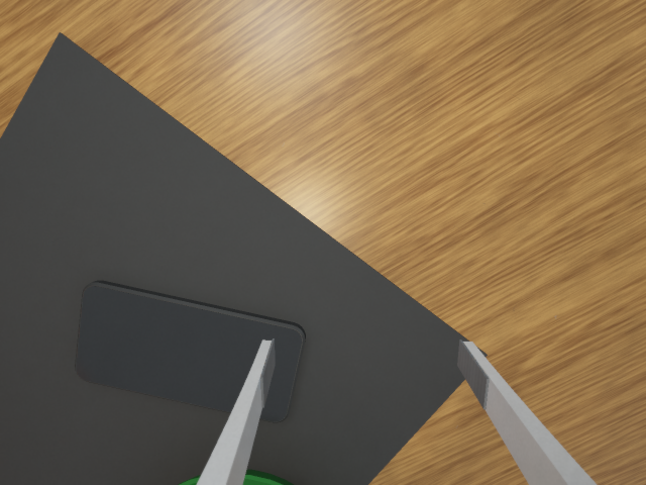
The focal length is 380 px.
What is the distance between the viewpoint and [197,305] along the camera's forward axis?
0.243 meters

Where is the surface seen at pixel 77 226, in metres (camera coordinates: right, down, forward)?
(-0.159, -0.010, 0.244)

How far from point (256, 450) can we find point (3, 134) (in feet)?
0.871

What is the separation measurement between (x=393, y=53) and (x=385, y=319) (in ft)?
0.536

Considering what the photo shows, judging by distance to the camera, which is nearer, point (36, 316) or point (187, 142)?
point (187, 142)

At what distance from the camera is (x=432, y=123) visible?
22.6cm

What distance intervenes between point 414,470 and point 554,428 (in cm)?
10.0

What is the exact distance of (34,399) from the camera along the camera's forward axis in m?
0.268

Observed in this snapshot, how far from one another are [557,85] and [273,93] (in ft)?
0.548

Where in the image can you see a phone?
[182,348]

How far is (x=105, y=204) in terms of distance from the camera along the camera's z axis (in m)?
0.241

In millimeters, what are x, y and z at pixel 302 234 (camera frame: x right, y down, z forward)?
(-13, -5, 239)

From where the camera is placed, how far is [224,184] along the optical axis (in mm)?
235

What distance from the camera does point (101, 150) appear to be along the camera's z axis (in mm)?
235

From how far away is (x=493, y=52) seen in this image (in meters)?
0.218

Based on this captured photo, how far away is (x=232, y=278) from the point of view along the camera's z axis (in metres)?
0.246

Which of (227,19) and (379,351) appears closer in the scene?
(227,19)
